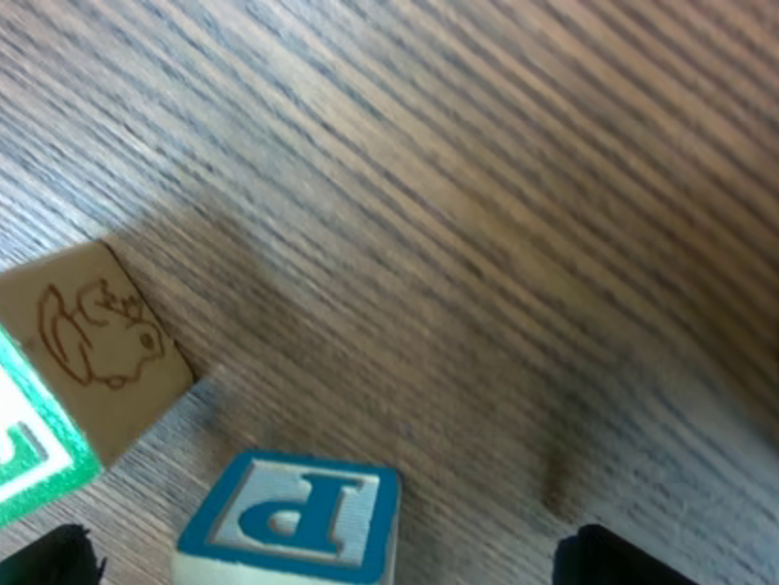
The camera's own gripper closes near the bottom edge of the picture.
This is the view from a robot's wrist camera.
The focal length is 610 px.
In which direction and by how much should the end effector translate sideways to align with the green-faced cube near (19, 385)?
My estimate is 39 millimeters left.
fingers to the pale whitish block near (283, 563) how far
It's 15 millimeters.
